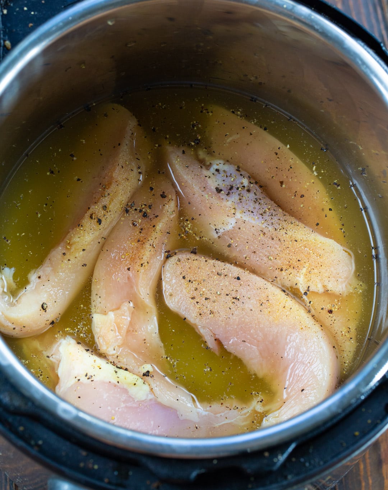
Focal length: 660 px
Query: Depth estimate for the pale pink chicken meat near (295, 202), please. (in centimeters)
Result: approximately 36.7 cm
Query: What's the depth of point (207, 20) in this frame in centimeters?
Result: approximately 32.6 cm
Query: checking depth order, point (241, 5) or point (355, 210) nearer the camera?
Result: point (241, 5)
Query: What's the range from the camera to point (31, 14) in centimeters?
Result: approximately 33.6 cm
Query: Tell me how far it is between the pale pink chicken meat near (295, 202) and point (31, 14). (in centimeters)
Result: approximately 17.1 cm
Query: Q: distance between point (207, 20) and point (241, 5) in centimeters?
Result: approximately 2.3 cm
